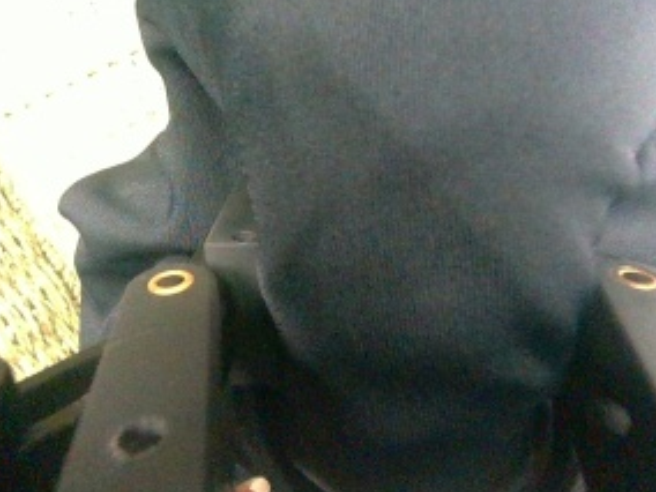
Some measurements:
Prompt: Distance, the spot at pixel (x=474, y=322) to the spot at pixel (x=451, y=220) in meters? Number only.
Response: 0.015

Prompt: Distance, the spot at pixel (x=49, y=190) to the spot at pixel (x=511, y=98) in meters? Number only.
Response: 0.232

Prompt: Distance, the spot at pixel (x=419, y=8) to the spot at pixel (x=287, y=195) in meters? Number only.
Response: 0.030

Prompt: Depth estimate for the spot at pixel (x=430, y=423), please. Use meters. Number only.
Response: 0.075

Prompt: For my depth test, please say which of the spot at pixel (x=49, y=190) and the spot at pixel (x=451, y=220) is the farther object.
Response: spot at pixel (x=49, y=190)

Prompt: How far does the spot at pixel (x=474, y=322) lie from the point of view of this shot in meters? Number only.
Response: 0.070

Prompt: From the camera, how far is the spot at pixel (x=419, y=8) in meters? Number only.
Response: 0.063

